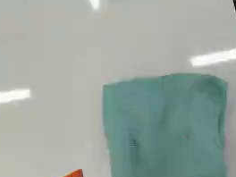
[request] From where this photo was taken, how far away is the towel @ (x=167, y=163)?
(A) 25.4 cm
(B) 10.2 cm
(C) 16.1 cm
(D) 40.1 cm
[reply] (A) 25.4 cm
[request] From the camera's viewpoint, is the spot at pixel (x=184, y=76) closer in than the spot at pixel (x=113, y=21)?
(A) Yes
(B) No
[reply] (A) Yes
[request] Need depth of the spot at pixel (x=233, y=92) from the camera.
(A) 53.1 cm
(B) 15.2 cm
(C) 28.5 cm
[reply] (C) 28.5 cm
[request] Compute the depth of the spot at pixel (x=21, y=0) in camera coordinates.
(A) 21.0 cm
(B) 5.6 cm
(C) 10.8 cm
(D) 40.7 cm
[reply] (D) 40.7 cm
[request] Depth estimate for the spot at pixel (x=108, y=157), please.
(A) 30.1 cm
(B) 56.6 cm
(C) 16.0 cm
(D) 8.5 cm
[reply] (A) 30.1 cm
